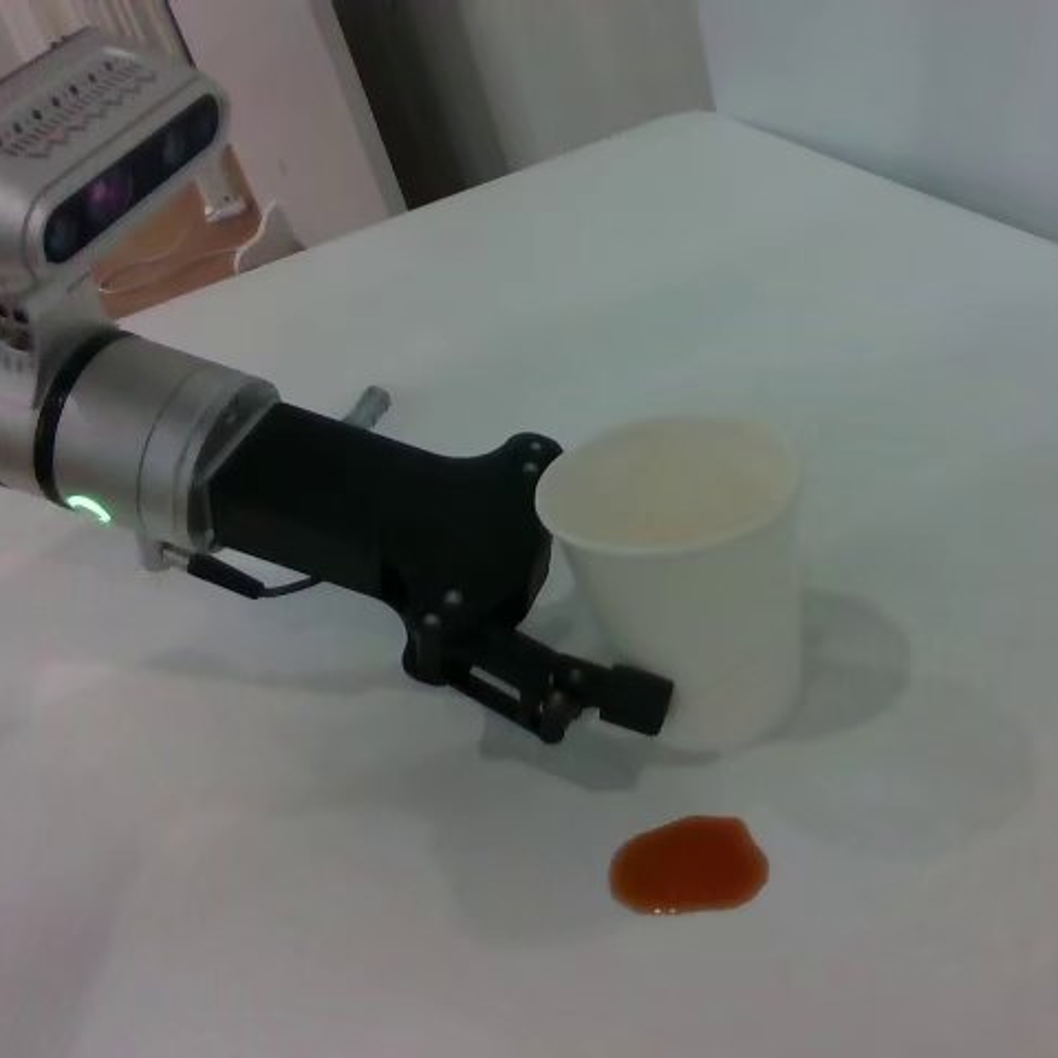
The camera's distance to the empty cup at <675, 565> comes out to 34.8 cm.
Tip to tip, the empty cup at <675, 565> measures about 9.9 cm.
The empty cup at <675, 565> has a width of 6.3 cm.
